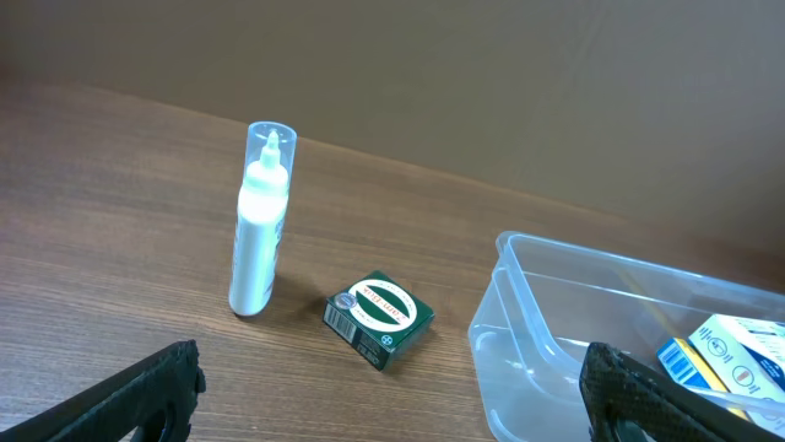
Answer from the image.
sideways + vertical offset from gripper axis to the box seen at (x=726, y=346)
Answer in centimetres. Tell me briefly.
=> It's 27.6cm to the right and 16.3cm down.
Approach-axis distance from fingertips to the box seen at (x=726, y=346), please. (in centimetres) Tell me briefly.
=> It's 17.7cm.
